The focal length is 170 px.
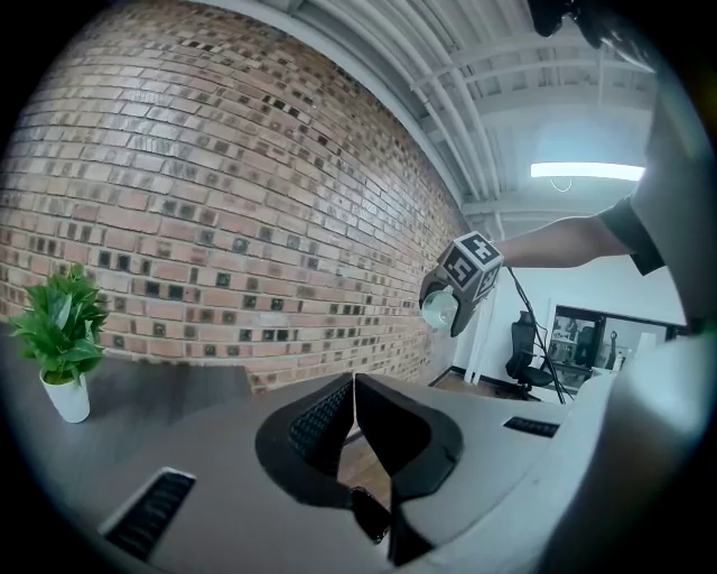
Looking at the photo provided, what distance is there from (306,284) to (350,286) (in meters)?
0.23

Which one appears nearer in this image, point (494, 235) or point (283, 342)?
point (283, 342)

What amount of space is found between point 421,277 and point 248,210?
121.5cm

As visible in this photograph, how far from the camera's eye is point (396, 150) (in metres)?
0.93

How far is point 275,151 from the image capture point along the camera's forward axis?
0.49m

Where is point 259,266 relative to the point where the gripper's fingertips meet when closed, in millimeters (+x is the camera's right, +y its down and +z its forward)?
(-334, -123, 417)

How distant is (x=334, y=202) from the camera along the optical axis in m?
0.69

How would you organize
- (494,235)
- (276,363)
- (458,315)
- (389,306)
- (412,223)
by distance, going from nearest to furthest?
1. (458,315)
2. (276,363)
3. (389,306)
4. (412,223)
5. (494,235)

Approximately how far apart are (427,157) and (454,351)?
267.8cm

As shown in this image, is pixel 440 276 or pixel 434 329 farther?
pixel 434 329

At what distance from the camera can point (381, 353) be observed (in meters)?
1.05

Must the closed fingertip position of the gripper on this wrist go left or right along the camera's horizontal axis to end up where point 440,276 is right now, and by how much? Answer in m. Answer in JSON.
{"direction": "right", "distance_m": 0.156}

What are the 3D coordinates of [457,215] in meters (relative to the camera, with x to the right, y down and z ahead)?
(1.271, -0.887, 1.839)

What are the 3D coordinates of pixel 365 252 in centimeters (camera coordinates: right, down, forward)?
(5.1, -17.3, 85.2)

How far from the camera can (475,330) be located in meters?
2.27

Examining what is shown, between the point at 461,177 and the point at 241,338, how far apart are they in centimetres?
262.8

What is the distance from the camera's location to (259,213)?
50.0 cm

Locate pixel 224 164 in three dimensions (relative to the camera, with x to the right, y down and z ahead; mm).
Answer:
(-421, -394, 390)

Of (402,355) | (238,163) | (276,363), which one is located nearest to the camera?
(238,163)

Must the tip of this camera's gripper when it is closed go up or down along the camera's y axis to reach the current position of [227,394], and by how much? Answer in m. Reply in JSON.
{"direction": "down", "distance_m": 0.238}

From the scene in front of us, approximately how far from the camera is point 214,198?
397 mm

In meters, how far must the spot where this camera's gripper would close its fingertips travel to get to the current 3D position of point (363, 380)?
0.01

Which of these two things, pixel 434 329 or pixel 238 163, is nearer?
pixel 238 163

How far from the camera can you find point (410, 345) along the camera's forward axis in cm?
131.2

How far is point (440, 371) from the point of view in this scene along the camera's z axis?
2100mm

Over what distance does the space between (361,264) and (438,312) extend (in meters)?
0.54

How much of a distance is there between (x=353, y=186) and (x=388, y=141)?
50.7 cm
